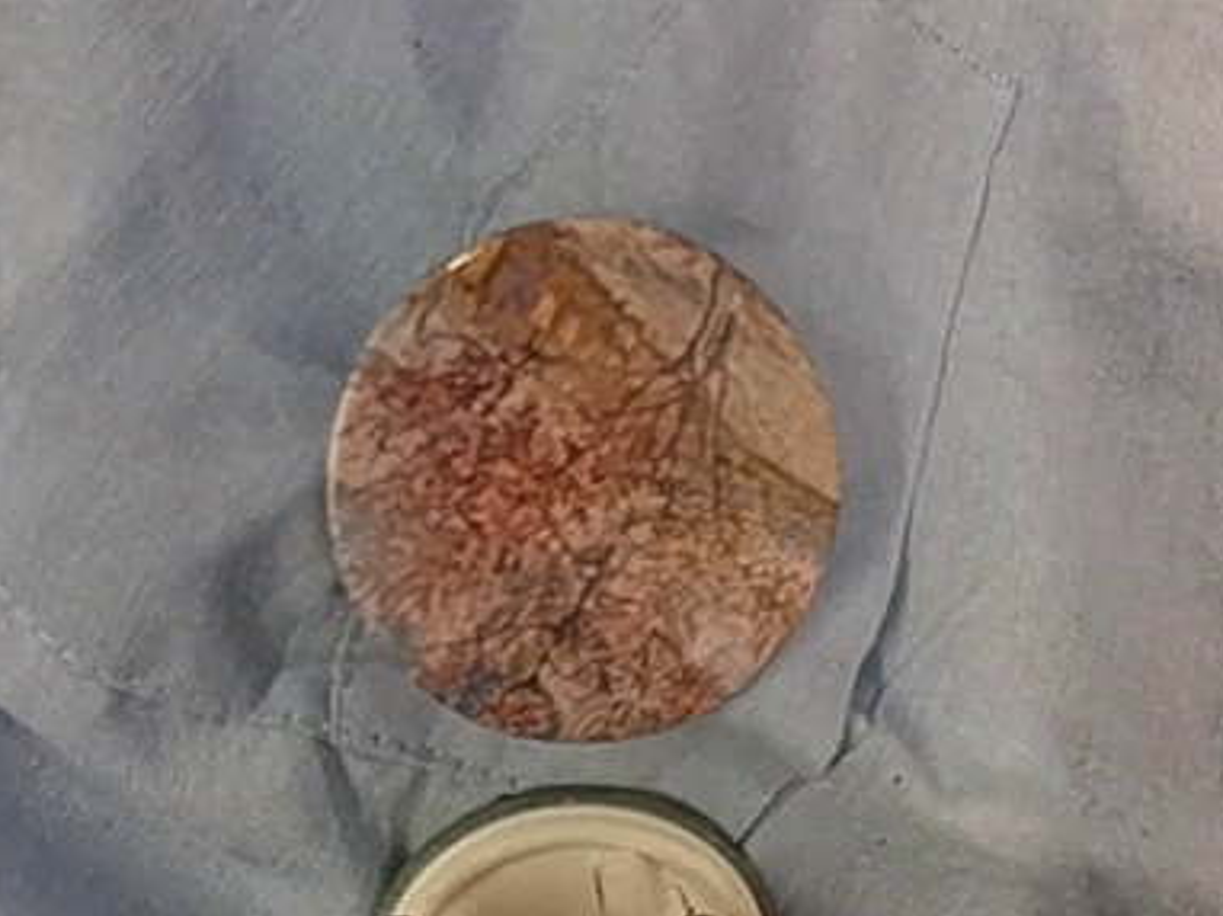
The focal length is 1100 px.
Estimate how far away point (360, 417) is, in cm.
8.4
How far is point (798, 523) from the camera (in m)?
0.093
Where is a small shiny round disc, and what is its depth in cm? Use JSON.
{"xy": [590, 478], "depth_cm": 8.8}
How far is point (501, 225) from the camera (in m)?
0.092
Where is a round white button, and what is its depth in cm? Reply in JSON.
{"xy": [555, 895], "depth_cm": 10.4}
